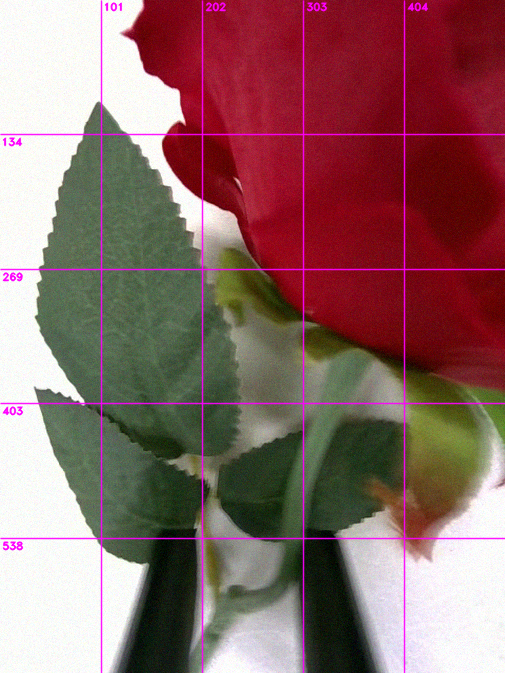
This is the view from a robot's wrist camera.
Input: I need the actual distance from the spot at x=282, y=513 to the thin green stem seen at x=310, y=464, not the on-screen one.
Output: 0.016 meters
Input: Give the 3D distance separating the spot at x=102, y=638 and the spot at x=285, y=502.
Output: 0.078 meters
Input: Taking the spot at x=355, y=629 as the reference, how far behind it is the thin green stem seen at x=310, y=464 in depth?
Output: 0.029 meters
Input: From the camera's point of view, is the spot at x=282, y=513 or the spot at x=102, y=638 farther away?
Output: The spot at x=102, y=638
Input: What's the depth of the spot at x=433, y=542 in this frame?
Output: 0.106 meters
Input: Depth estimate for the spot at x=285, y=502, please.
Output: 0.103 meters
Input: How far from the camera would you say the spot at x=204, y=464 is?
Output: 0.113 meters
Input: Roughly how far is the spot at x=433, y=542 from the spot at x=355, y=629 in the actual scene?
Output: 0.045 meters
